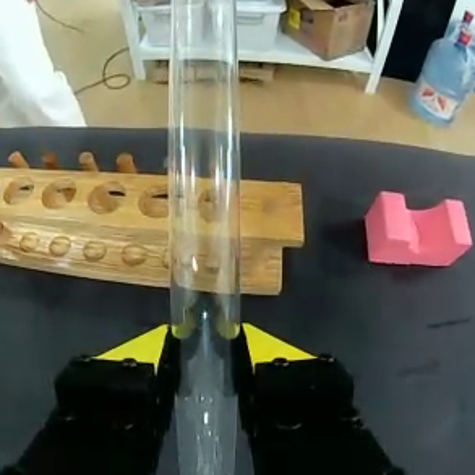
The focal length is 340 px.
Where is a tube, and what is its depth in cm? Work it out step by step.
Position in the image: (201, 73)
Edges: (171, 243), (239, 243)
Apparent span = 239 − 171 = 68 px
True span ≈ 2.0 cm
Distance = focal length × true span ÷ apparent span = 340 × 2.0 ÷ 68 = 10.0 cm
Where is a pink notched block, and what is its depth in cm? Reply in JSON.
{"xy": [433, 239], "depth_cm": 22.8}
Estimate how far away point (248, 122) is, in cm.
140.9
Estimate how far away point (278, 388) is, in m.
0.07
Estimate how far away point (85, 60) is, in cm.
176.1
